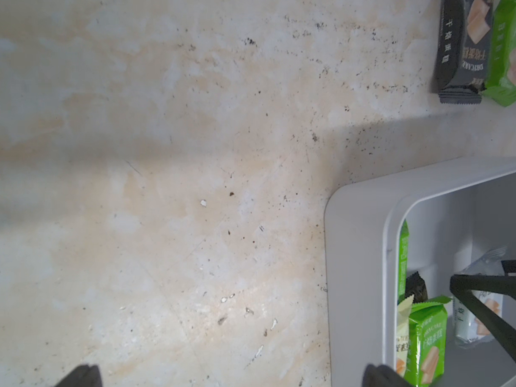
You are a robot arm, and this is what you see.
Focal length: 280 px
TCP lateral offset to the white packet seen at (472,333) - Right: 23.5 centimeters
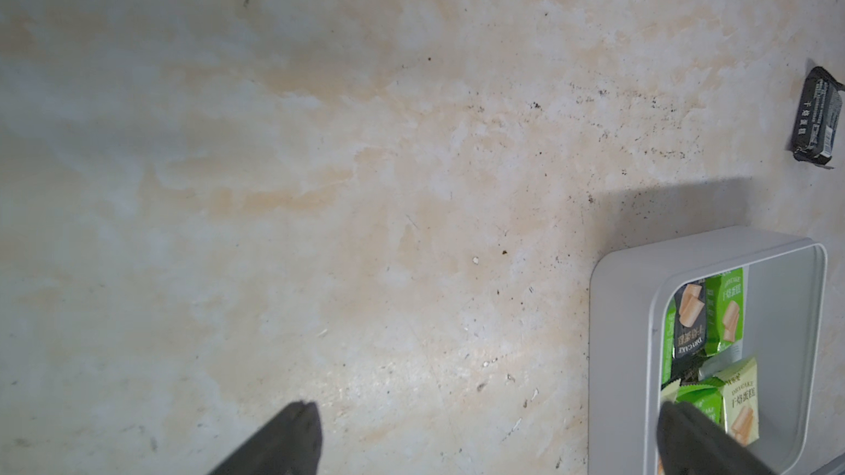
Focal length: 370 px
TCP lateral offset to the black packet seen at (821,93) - Right: 31.6 centimeters
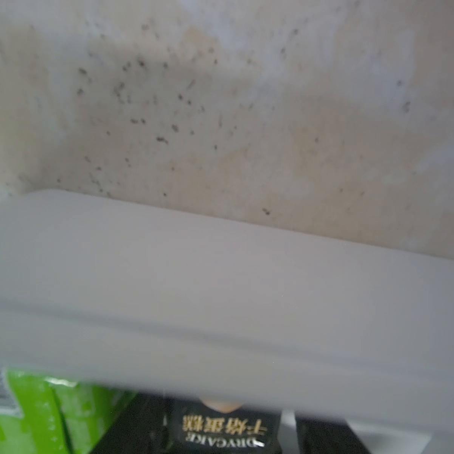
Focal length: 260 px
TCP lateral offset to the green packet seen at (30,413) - Left: 5.8 centimeters
